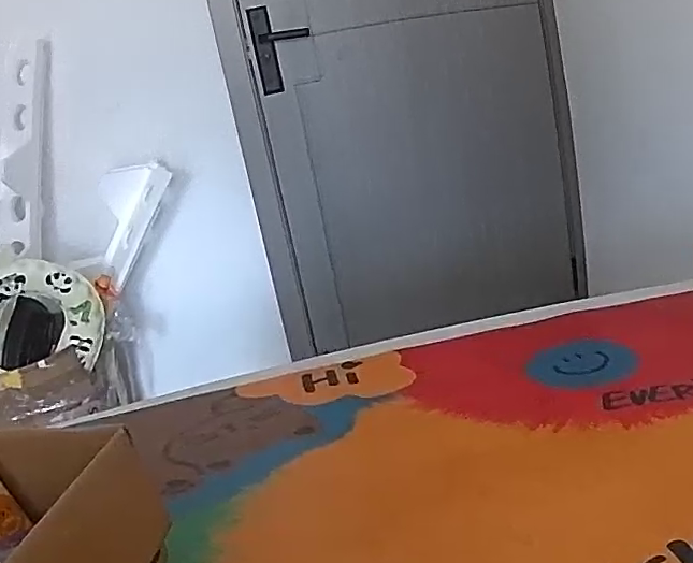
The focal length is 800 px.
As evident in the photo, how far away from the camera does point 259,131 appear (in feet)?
6.71

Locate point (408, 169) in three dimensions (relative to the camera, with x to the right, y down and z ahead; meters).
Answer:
(0.163, -0.300, 2.122)

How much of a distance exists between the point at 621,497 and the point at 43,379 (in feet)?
5.29

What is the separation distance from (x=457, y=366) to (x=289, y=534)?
246mm

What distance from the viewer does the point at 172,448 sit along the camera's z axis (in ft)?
2.11

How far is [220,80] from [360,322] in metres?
0.76

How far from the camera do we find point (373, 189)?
2128 millimetres

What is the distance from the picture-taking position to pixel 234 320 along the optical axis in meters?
2.18

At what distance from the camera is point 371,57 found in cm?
202.8

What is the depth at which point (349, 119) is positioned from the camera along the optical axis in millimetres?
2070

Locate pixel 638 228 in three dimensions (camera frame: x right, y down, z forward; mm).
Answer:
(678, -142, 1805)

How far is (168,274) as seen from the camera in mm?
2116

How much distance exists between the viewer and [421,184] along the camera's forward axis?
213.8 cm

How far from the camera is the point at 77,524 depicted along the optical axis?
395 millimetres

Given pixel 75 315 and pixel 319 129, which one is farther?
pixel 319 129

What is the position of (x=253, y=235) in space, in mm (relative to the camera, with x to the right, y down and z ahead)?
(-244, -123, 2117)

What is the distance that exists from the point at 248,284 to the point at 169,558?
5.484 feet

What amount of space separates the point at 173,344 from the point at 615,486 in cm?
181.6

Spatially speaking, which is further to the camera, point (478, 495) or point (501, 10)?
point (501, 10)

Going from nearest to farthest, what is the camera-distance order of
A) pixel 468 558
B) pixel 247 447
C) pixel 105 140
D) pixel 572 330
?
1. pixel 468 558
2. pixel 247 447
3. pixel 572 330
4. pixel 105 140

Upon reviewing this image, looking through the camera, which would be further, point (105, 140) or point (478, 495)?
point (105, 140)

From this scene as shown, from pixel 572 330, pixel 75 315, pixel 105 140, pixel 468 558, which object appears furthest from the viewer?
pixel 105 140

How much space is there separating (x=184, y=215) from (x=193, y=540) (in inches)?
64.53
